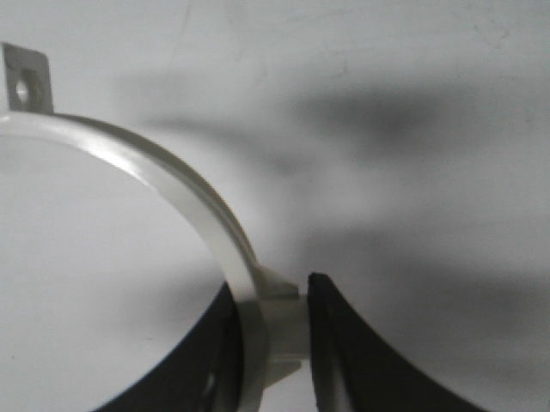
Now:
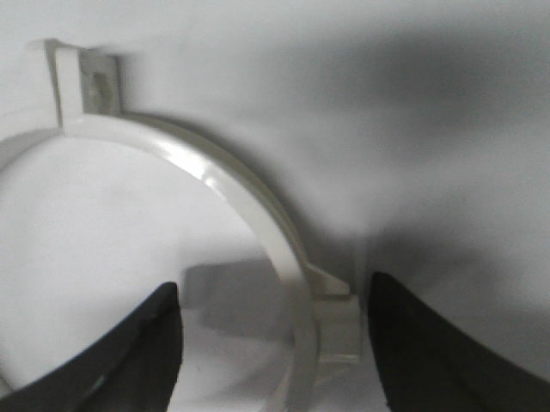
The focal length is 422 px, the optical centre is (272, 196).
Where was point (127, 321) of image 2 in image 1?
on the gripper
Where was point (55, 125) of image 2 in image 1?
out of view
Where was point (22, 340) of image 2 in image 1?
out of view
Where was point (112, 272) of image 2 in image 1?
out of view
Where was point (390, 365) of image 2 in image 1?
on the gripper
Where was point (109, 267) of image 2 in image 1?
out of view
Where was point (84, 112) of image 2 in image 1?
moved
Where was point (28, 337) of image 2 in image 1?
out of view
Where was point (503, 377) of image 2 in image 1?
on the gripper
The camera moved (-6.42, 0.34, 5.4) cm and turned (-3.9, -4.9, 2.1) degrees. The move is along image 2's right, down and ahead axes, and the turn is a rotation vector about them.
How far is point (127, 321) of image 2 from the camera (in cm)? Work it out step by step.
In image 1: it moves with the camera, so can't triangulate
Estimated depth ≈ 9.1 cm
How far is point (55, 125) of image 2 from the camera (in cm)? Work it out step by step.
In image 1: out of view, so can't triangulate
Estimated depth ≈ 10.2 cm
